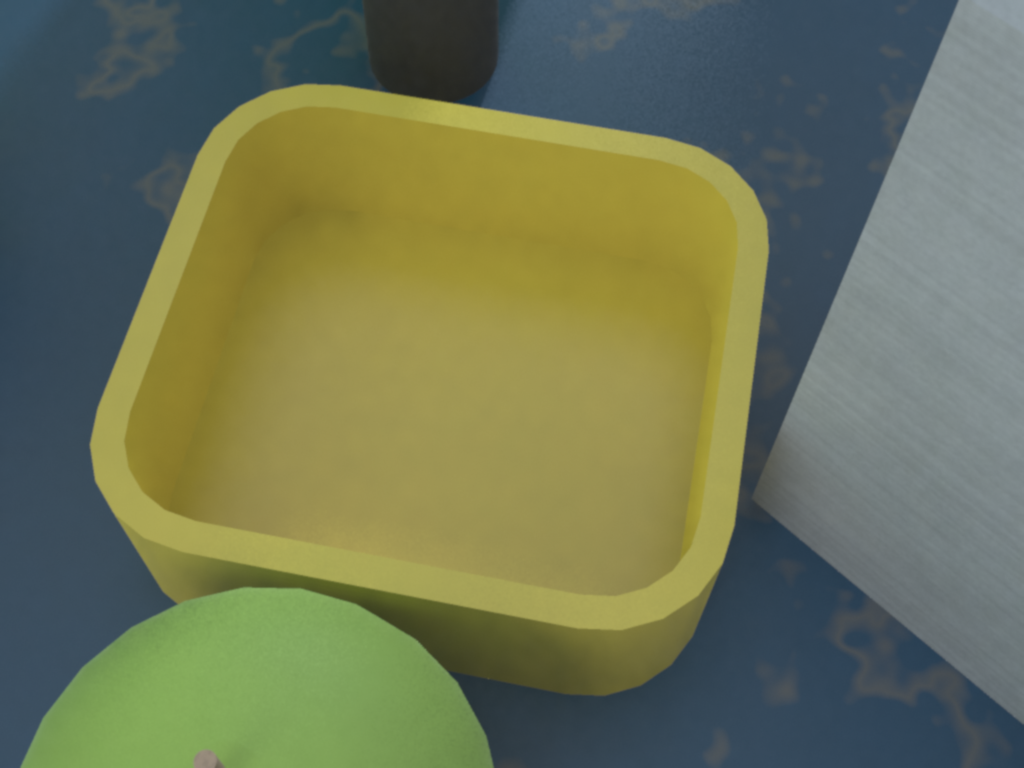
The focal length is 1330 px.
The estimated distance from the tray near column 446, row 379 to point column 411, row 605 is 5.9 cm.
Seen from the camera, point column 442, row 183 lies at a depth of 24.6 cm.
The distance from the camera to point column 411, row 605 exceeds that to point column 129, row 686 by 3.2 cm.
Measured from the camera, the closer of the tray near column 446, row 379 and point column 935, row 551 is point column 935, row 551.
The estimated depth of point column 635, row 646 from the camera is 19.7 cm.
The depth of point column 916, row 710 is 21.6 cm.
